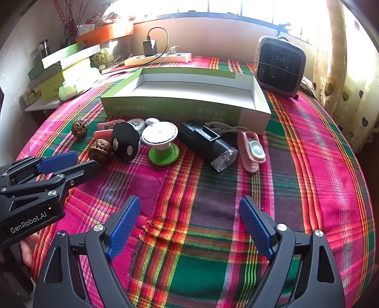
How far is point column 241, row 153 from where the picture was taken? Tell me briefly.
Depth: 5.9 in.
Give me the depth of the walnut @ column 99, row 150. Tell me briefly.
Estimated at 5.2 in.
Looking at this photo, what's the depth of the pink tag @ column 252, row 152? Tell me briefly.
Maybe 5.0 in.
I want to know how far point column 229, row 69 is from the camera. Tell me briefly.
Estimated at 14.6 in.
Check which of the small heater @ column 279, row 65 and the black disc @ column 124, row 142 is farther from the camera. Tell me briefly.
It would be the small heater.
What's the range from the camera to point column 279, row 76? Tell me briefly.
Roughly 9.1 in from the viewpoint.
